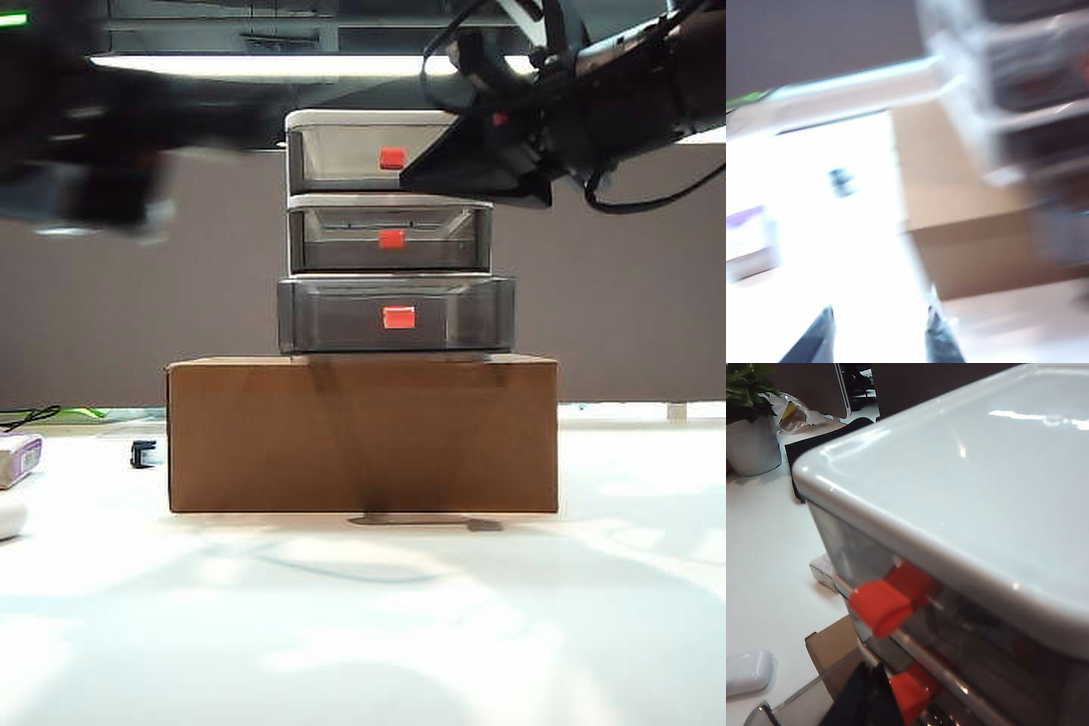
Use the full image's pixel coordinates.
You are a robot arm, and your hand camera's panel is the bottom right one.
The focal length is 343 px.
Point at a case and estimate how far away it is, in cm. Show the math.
Location: (743, 673)
Edges: (738, 654), (748, 693)
Size in the image = sqrt((748 - 738)**2 + (693 - 654)**2) = 40 px
Real size ~ 4.2 cm
Depth = focal length * real size / size in the image = 343 * 4.2 / 40 = 36.0 cm
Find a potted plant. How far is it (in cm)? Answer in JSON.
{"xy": [734, 408], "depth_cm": 74.3}
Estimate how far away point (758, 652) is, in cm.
36.3
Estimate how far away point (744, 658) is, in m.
0.357
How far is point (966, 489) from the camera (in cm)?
9.7
